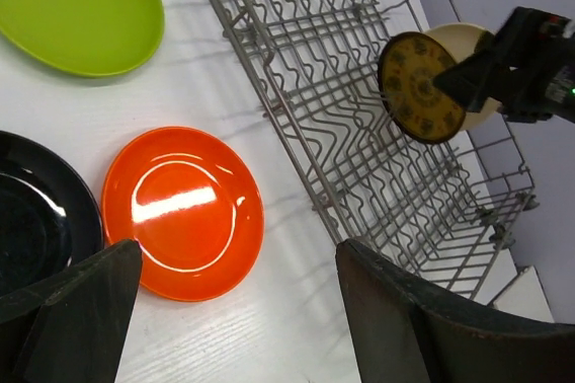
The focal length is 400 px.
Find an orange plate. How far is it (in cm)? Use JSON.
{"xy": [180, 195], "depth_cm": 34.7}
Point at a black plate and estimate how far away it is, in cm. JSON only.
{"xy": [13, 217], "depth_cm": 26.7}
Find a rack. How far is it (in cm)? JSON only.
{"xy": [310, 17], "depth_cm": 51.1}
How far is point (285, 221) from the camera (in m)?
0.418
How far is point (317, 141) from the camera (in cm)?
43.2
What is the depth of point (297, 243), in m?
0.420
